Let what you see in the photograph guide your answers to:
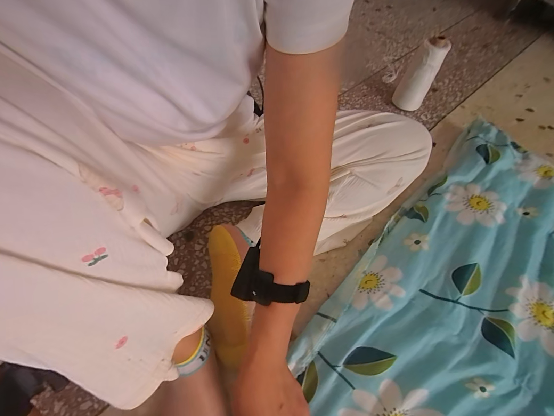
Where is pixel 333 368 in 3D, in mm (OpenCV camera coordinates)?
(80, 226, 351)

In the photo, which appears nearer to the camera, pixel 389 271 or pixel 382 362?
pixel 382 362

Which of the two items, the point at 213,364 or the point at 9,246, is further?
the point at 213,364

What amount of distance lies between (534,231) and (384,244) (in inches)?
10.99

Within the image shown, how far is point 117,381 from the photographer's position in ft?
0.735

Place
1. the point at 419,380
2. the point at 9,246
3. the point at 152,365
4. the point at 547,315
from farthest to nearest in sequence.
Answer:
the point at 547,315, the point at 419,380, the point at 152,365, the point at 9,246

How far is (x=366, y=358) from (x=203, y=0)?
1.438ft

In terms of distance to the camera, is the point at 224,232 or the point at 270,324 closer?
the point at 270,324

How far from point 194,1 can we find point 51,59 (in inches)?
3.63

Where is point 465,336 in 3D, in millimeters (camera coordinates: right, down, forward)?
(285, 194, 378)

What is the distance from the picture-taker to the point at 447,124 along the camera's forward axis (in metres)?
0.671

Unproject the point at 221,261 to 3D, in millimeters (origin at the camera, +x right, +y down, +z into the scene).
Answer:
(-91, 87, 411)

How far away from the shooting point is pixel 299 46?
0.621ft

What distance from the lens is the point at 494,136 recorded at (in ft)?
1.937

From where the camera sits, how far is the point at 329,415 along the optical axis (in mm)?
327

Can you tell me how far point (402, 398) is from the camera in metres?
0.330

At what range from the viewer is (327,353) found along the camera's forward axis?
36.4 centimetres

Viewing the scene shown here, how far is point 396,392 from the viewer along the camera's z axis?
1.095ft

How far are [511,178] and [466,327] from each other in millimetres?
350

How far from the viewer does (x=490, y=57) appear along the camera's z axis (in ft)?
2.705

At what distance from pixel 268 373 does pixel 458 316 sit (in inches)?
12.34

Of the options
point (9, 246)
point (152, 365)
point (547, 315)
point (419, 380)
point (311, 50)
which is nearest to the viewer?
point (9, 246)

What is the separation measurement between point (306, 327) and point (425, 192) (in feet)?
1.296
